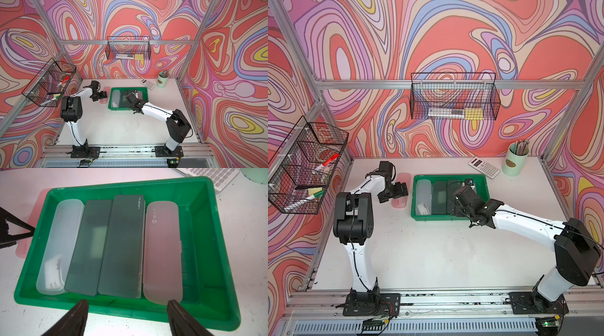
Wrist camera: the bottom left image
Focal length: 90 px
[request] The pale pink case at [162, 249]: how far in front of the fingers, along the direction the hand points in centimeters?
[reply] roughly 12.5 centimeters
[request] Estimate the left/right move needed to align the gripper with the pale pink case at [162, 249]. (in centimeters)
[reply] right 6.9 centimeters
[request] I need the approach-axis distance from the fingertips to the wider dark grey case at [122, 246]. (in centimeters)
[reply] roughly 11.5 centimeters
[request] Sighting down the gripper, is the wider dark grey case at [122, 246] within 5 centimeters of that line? Reply YES or NO.
[reply] YES
